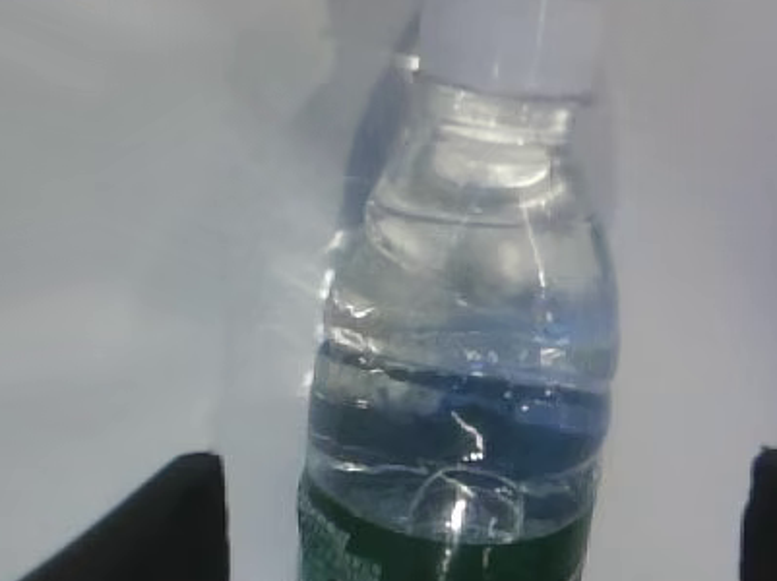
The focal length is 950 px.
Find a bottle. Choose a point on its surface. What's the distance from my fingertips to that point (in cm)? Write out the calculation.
Where the fingertips would meet: pixel (486, 519), depth ≈ 12.0 cm
Bottle: pixel (469, 353), depth ≈ 16.6 cm
Ahead = object depth - fingertip depth = 16.6 - 12.0 = 4.6 cm
Right of the fingertips ≈ -0.2 cm
Down from the fingertips ≈ -1.7 cm
Total distance = √(ahead² + right² + down²) = √(4.6² + (-0.2)² + (-1.7)²) = 4.9 cm
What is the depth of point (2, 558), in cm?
23.8
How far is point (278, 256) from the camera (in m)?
0.212
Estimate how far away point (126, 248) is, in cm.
21.0
